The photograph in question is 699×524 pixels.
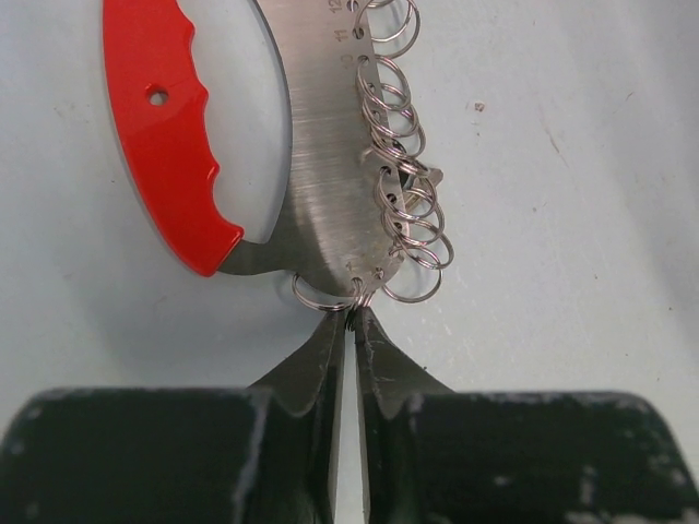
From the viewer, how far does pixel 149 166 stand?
5.36 inches

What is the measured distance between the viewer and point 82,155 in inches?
5.38

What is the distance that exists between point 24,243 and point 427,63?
0.505ft

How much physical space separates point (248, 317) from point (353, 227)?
0.05m

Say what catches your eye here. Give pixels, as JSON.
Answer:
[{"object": "keyring", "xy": [394, 96]}]

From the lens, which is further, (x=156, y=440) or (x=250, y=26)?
(x=250, y=26)

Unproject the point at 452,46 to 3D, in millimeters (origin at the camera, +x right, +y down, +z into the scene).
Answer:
(39, -87, 168)

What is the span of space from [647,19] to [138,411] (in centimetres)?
24.9

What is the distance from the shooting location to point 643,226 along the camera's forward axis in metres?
0.19

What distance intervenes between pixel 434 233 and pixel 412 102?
51 mm

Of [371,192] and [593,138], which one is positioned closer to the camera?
[371,192]

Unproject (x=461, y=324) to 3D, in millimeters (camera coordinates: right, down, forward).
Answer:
(43, 23, 168)

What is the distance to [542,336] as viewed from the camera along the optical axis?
17.6 centimetres

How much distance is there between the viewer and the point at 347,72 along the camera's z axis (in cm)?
15.5

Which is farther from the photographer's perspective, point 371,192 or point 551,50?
point 551,50

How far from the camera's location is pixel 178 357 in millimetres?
143

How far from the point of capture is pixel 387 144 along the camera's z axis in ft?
0.52

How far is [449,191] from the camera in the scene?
0.17m
